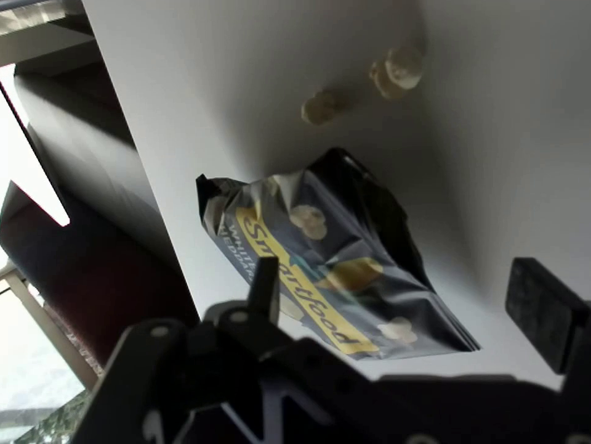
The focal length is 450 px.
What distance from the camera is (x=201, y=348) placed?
112mm

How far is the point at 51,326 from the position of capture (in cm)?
172.5

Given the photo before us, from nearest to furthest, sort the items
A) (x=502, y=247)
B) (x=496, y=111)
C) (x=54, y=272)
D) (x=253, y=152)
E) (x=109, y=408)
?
(x=109, y=408), (x=496, y=111), (x=502, y=247), (x=253, y=152), (x=54, y=272)

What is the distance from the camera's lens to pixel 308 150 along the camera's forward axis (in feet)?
0.821

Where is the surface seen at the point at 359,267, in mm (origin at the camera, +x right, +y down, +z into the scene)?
(29, 21, 201)

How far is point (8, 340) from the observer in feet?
6.697

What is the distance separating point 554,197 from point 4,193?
2.098m

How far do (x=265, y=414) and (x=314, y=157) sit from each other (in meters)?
0.171

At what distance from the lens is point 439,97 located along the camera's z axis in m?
0.175

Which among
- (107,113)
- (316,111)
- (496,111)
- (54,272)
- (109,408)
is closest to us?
(109,408)

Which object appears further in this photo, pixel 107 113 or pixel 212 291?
pixel 107 113

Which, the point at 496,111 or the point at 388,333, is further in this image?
the point at 388,333

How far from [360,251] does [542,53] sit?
0.322ft

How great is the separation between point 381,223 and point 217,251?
0.861ft

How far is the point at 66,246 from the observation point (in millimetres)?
1645

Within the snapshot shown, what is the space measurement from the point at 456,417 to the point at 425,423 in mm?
15

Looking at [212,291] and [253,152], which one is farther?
[212,291]

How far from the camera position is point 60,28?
212.1 centimetres

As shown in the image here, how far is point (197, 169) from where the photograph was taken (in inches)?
14.29

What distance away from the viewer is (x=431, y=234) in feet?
0.704

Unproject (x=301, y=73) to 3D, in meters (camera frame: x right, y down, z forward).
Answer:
(0.003, -0.074, 0.224)

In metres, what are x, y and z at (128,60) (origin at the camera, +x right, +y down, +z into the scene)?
(-0.129, -0.125, 0.354)

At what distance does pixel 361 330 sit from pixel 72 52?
2048 millimetres
